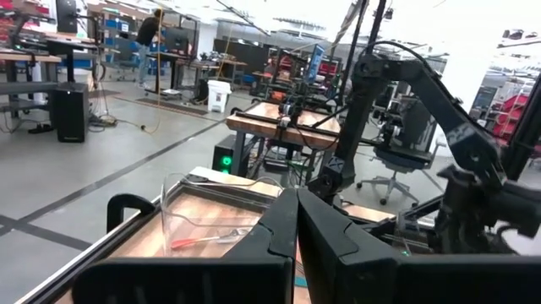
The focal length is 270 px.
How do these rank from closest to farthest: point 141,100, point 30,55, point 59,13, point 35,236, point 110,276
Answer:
1. point 110,276
2. point 35,236
3. point 30,55
4. point 59,13
5. point 141,100

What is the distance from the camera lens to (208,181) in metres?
0.788

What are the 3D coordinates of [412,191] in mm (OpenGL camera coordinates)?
(1711, -451, -3312)

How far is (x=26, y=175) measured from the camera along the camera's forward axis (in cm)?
230.1

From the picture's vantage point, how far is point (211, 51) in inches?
213.45

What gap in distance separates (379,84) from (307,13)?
16.380 ft

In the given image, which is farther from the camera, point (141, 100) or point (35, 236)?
point (141, 100)

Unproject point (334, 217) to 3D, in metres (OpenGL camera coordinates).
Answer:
(0.018, -0.018, -0.079)

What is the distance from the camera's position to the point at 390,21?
4.770 meters

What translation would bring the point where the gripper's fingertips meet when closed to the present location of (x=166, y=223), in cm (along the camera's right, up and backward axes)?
(-20.6, -11.0, -39.8)

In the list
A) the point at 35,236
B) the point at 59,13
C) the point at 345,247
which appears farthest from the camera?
the point at 59,13

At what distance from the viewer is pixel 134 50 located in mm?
5395

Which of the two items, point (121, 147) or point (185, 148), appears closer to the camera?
point (121, 147)

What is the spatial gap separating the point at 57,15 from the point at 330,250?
487.8cm

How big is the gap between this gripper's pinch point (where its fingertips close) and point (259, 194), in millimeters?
649

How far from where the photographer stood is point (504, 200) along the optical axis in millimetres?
430

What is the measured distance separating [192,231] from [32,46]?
13.635ft

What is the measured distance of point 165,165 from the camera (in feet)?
9.773

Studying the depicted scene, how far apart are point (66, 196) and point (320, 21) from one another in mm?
4666

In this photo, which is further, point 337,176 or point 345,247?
point 337,176

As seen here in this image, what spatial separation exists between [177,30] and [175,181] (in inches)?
206.72

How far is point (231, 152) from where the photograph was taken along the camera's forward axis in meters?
2.239

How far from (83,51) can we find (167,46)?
1.677 metres

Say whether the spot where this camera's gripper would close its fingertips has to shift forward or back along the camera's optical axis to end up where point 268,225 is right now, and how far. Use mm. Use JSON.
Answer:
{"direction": "back", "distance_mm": 36}

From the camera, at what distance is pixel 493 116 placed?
4.945m

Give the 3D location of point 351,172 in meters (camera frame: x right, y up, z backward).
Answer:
(0.188, -0.044, -0.653)

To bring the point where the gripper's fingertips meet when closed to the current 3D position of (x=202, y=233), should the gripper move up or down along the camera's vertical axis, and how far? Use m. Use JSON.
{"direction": "down", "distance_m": 0.148}
